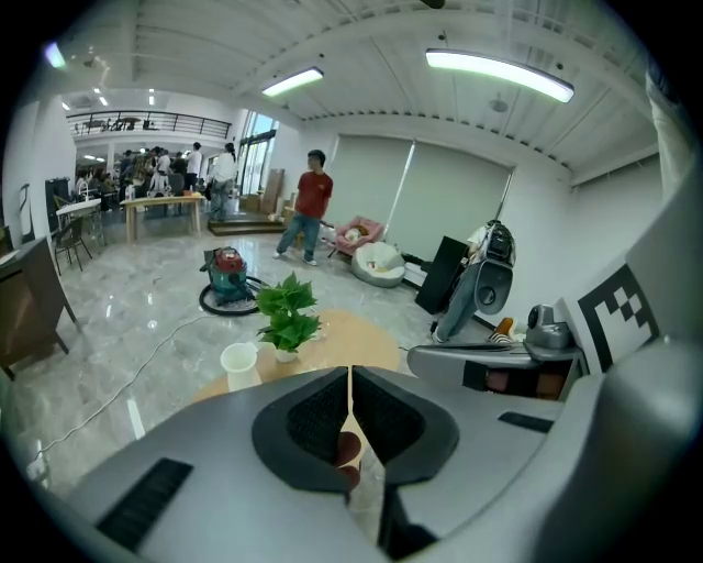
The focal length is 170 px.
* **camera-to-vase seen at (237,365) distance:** 0.33 meters
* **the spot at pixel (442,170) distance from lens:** 2.34 meters
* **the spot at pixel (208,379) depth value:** 0.74 meters
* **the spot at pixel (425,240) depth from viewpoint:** 2.79 meters
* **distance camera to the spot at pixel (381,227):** 3.00 meters
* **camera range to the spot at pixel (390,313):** 1.99 meters
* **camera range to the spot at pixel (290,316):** 0.53 meters
